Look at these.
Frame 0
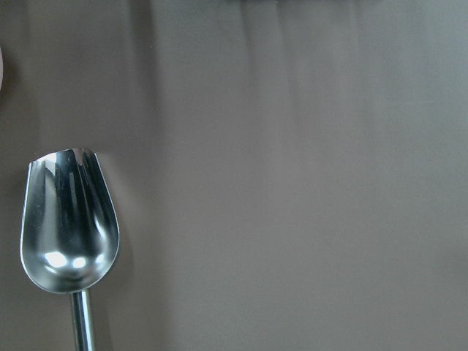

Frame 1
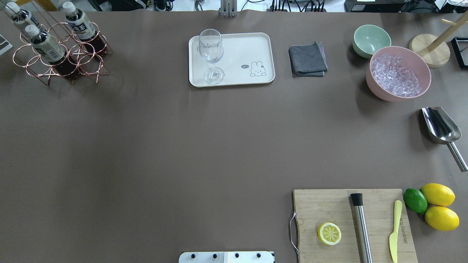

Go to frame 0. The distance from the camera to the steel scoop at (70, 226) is 0.347 m.
